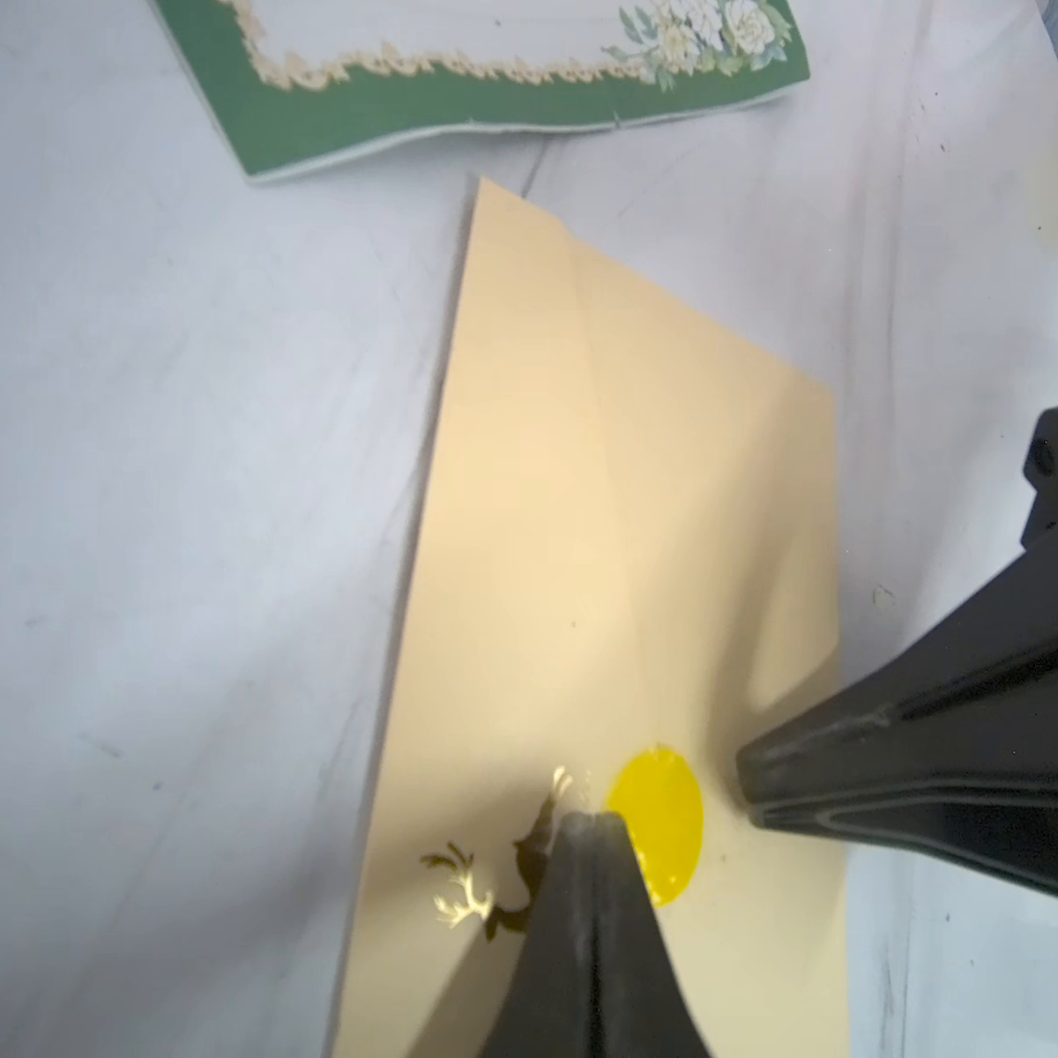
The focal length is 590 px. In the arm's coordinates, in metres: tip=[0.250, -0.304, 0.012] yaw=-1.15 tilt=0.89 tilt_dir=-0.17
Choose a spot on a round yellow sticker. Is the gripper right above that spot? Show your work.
Round yellow sticker: at (660, 823)
Spot straight below the gripper: (584, 845)
Error right in the picture ~ 0.017 m
Error up in the picture ~ 0.001 m
Picture right, in the arm's axes = (cos(yaw), sin(yaw)) = (cos(-1.15), sin(-1.15)) = (0.408, -0.913)
Picture up, in the arm's axes = (-sin(yaw), cos(yaw)) = (0.913, 0.408)
Move = error right * picture right + error up * picture up = 0.017 * (0.408, -0.913) + 0.001 * (0.913, 0.408) = (0.008, -0.015) m
New position = tip + move = (0.250, -0.304) + (0.008, -0.015) = (0.258, -0.319) m
Length of the move = sqrt(0.008**2 + (-0.015)**2) = 0.017 m
Lined up (within 0.02 m)? 0.017 < 0.02, so yes
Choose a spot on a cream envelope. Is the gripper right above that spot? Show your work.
Cream envelope: at (627, 548)
Spot straight below the gripper: (584, 845)
Error right in the picture ~ 0.009 m
Error up in the picture ~ 0.047 m
Picture right, in the arm's axes = (cos(yaw), sin(yaw)) = (cos(-1.15), sin(-1.15)) = (0.408, -0.913)
Picture up, in the arm's axes = (-sin(yaw), cos(yaw)) = (0.913, 0.408)
Move = error right * picture right + error up * picture up = 0.009 * (0.408, -0.913) + 0.047 * (0.913, 0.408) = (0.047, 0.011) m
New position = tip + move = (0.250, -0.304) + (0.047, 0.011) = (0.297, -0.293) m
Length of the move = sqrt(0.047**2 + 0.011**2) = 0.048 m
Lined up (within 0.02 m)? 0.048 >= 0.02, so no
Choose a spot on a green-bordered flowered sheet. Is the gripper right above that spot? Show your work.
Green-bordered flowered sheet: at (490, 100)
Spot straight below the gripper: (584, 845)
Error right in the picture ~ -0.023 m
Error up in the picture ~ 0.124 m
Picture right, in the arm's axes = (cos(yaw), sin(yaw)) = (cos(-1.15), sin(-1.15)) = (0.408, -0.913)
Picture up, in the arm's axes = (-sin(yaw), cos(yaw)) = (0.913, 0.408)
Move = error right * picture right + error up * picture up = -0.023 * (0.408, -0.913) + 0.124 * (0.913, 0.408) = (0.104, 0.072) m
New position = tip + move = (0.250, -0.304) + (0.104, 0.072) = (0.354, -0.232) m
Length of the move = sqrt(0.104**2 + 0.072**2) = 0.126 m
Lined up (within 0.02 m)? 0.126 >= 0.02, so no
